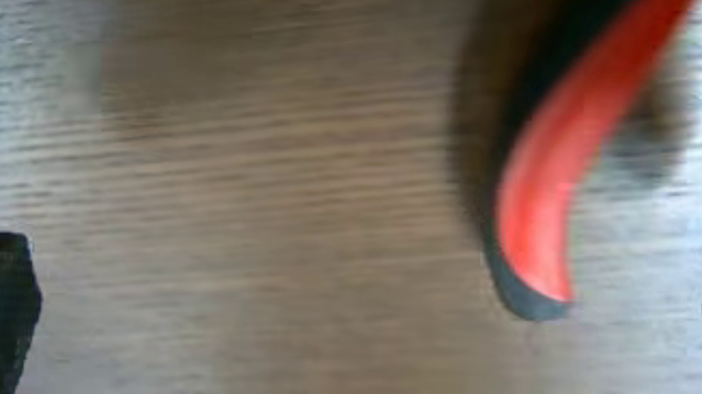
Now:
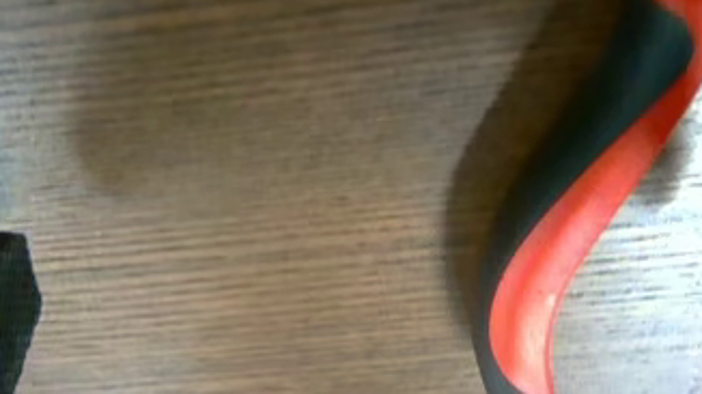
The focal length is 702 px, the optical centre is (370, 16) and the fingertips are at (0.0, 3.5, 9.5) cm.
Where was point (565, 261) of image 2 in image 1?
[582, 150]
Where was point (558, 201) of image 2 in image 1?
[576, 74]
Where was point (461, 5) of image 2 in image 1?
out of view
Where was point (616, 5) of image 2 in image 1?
out of view
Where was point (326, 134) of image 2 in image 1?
[313, 3]
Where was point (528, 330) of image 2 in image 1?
[542, 228]
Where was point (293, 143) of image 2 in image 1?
[277, 14]
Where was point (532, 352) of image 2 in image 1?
[547, 251]
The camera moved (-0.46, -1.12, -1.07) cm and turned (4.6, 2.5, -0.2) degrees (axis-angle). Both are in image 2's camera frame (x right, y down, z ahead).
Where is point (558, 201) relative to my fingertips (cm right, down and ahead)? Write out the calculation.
In image 1: (576, 74)
Lens distortion: small
With the camera's turn undone = (576, 74) rotated by (-4.6, -2.5, 0.2) degrees = (545, 131)
Parallax in y = 131 - 201 = -70 px
Pixels from centre = 131 - 16 = 115 px
Depth = (focal length × move down - pixels from centre × move ahead) / parallax = (702 × (-1.12) - 115 × (-1.07)) / (-70) = (-786.24 - (-123.05)) / (-70) = -663.19 / (-70) = 9.5 cm
Right of the camera = (x - centre x) × depth / focal length = (558 - 370) × 9.5 / 702 = 2.5 cm
Down from the camera = (y - centre y) × depth / focal length = (201 - 16) × 9.5 / 702 = 2.5 cm
From the fingertips = (right, down, depth) - fingertips = (2.5, 2.5, 9.5) - (0.0, 3.5, 9.5) = (2.5, -1.0, 0.0) cm
Is that point where the fingertips would close? maybe
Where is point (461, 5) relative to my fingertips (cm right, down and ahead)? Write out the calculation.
In image 1: out of view, so can't triangulate
Estimated depth ≈ 8.9 cm
Right of the camera = (x - centre x) × depth / focal length = (461 - 370) × 8.9 / 702 = 1.2 cm
Down from the camera = (y - centre y) × depth / focal length = (5 - 16) × 8.9 / 702 = -0.1 cm
From the fingertips = (right, down, depth) - fingertips = (1.2, -0.1, 8.9) - (0.0, 3.5, 9.5) = (1.2, -3.6, -0.6) cm
Is that point where the fingertips would close? no
